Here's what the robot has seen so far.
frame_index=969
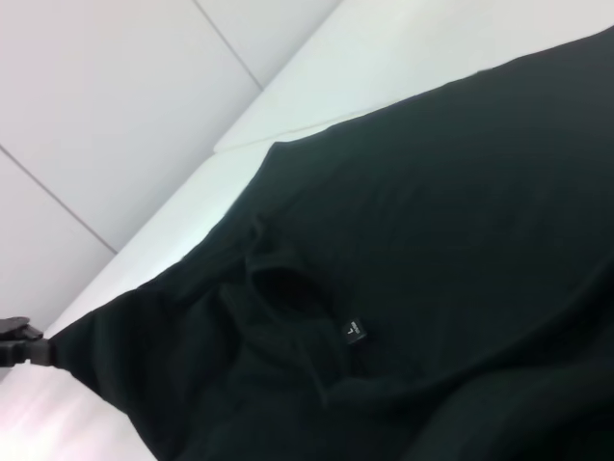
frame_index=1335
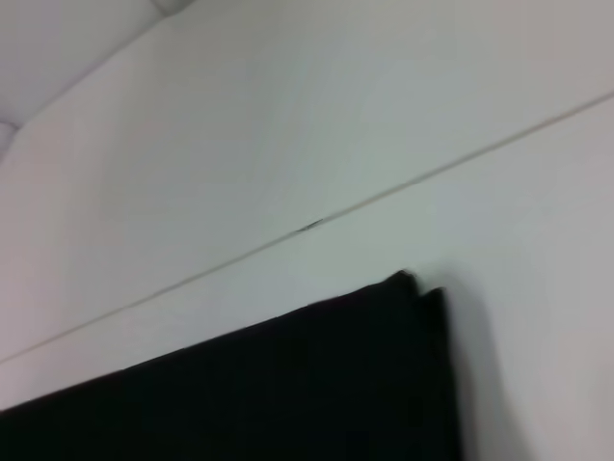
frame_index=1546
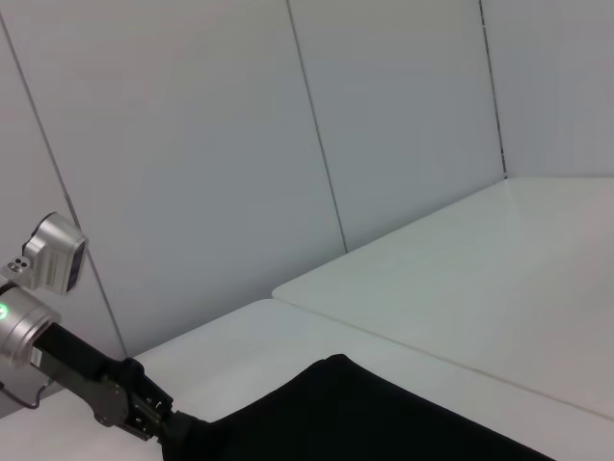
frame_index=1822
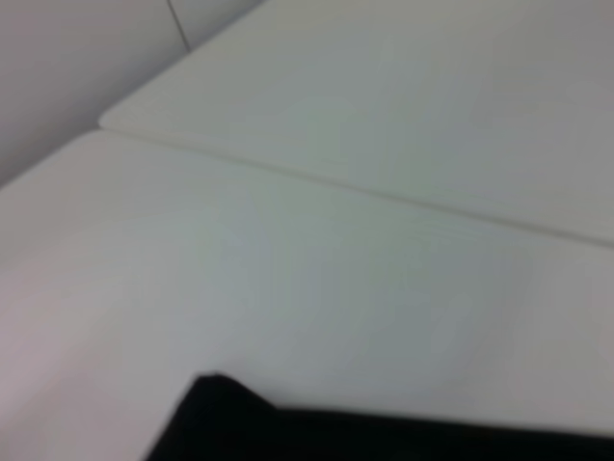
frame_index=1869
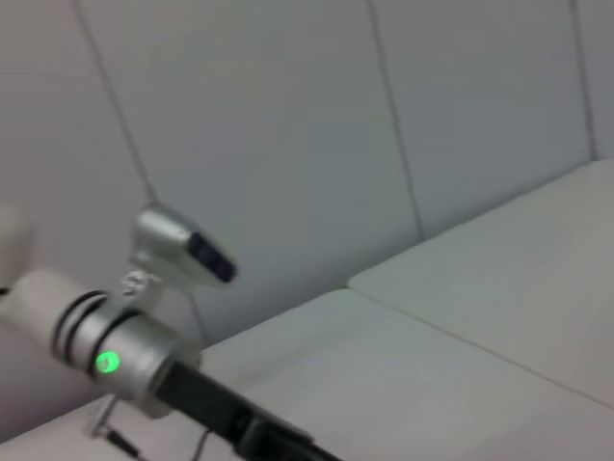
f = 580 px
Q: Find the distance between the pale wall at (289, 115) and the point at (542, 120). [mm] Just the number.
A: 483
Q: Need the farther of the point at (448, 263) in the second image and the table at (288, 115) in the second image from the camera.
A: table at (288, 115) in the second image
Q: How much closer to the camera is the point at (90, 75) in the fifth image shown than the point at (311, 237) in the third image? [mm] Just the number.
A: 257
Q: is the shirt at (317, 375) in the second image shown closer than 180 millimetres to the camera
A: nope
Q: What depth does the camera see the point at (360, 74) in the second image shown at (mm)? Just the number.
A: 494
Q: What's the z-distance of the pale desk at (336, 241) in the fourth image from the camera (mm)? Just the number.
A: 400
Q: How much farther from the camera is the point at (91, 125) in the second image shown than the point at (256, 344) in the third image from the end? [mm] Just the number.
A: 139
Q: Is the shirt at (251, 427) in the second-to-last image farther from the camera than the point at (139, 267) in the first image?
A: nope
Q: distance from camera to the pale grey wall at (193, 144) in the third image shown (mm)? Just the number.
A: 850
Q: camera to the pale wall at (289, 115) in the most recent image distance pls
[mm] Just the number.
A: 840
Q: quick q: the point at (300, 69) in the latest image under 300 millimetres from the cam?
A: nope
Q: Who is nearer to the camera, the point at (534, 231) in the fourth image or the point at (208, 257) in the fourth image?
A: point at (534, 231) in the fourth image
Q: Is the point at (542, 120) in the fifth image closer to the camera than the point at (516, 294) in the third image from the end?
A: nope
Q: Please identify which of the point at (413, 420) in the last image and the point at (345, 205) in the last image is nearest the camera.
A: point at (413, 420) in the last image
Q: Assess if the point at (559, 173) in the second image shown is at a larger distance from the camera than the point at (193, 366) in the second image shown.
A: nope
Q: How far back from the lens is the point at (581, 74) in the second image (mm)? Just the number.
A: 343
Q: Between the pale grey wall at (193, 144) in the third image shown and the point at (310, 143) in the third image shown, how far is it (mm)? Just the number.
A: 197
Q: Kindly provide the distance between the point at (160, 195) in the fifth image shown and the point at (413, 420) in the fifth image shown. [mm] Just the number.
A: 445
